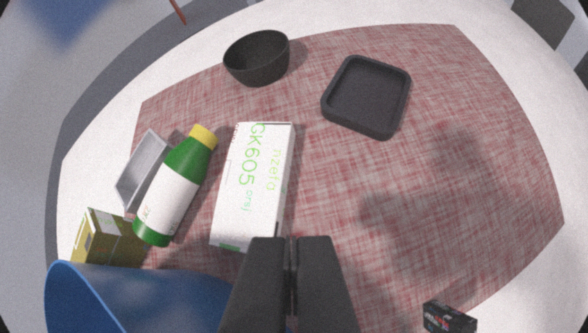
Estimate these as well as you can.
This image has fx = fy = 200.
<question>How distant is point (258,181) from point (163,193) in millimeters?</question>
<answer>88</answer>
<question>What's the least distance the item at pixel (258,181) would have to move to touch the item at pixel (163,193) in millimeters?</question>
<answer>18</answer>
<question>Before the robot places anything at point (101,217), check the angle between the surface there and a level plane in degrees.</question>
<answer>90</answer>
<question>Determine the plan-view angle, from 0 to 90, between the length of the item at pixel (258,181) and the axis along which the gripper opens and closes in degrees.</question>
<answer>81</answer>
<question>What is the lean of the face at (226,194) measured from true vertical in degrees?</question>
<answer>90</answer>
